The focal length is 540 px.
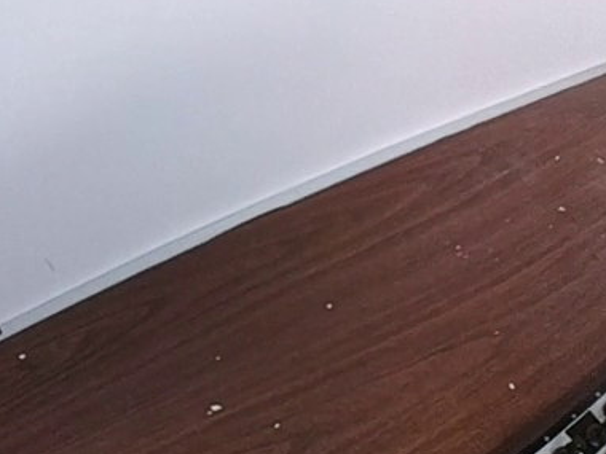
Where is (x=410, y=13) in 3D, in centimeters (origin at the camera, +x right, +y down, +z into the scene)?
(11.1, -22.3, 52.4)

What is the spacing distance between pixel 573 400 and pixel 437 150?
0.33m

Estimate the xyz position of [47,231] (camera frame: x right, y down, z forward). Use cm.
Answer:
(-24.7, 0.1, 48.1)

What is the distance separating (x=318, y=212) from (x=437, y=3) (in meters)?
0.26

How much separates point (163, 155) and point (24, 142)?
13.3cm

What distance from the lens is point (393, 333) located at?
18.29 inches

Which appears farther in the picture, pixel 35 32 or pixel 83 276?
pixel 83 276

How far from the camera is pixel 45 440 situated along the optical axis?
16.46 inches

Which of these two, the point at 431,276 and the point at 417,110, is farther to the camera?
the point at 417,110

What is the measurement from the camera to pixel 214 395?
17.29 inches

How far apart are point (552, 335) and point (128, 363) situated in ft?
1.28

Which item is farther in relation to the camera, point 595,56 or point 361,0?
point 595,56

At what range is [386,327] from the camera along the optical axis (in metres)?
0.47

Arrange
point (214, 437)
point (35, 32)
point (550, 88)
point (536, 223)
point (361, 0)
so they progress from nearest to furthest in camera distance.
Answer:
point (35, 32) → point (214, 437) → point (361, 0) → point (536, 223) → point (550, 88)

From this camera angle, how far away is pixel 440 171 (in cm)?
59.6

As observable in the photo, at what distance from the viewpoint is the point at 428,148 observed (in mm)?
622

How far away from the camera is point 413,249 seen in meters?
0.53

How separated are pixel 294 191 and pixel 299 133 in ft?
0.23

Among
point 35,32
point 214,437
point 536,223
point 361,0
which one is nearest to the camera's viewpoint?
point 35,32

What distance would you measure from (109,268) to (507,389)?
1.351 feet

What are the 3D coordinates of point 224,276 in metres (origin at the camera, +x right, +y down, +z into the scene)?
(-0.078, 0.048, 0.523)

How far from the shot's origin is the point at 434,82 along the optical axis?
605 mm

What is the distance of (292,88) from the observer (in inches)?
20.40
